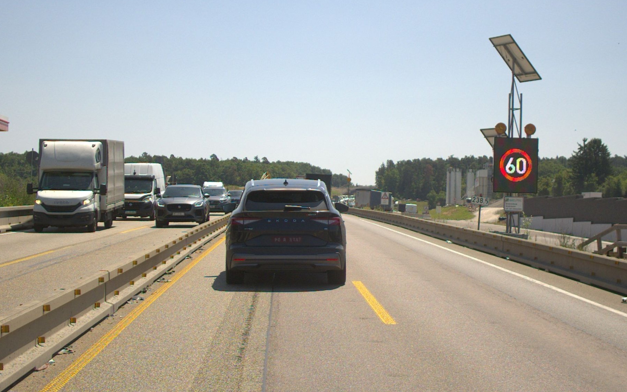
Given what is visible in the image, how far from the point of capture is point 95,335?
464 inches

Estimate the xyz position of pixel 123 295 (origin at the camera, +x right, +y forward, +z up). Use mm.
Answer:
(-2321, 14525, -1216)

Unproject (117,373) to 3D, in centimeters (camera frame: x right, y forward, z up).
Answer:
(-158, 957, -142)

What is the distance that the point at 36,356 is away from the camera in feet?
31.0

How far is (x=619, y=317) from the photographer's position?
46.8 ft

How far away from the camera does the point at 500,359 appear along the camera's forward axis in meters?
10.3

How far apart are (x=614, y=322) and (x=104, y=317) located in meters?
5.77

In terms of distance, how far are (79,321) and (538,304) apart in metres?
6.60

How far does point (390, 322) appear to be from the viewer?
13.0 meters

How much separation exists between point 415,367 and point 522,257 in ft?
55.5

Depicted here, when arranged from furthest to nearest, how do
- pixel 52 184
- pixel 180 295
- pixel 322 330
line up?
pixel 52 184 > pixel 180 295 > pixel 322 330

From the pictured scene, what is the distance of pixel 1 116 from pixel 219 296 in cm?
5030

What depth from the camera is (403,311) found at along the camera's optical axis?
14.3 m

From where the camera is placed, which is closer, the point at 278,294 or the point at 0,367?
the point at 0,367

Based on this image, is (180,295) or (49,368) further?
(180,295)

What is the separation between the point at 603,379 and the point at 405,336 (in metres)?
2.82

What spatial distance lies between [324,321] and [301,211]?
12.3 feet

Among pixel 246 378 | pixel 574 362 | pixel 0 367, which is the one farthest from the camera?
pixel 574 362

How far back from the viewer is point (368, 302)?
1518cm

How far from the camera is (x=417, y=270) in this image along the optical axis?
822 inches

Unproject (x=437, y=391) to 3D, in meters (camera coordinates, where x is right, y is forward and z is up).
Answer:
(0.91, 8.67, -1.42)

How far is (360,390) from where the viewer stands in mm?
8735

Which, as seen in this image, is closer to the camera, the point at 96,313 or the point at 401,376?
the point at 401,376
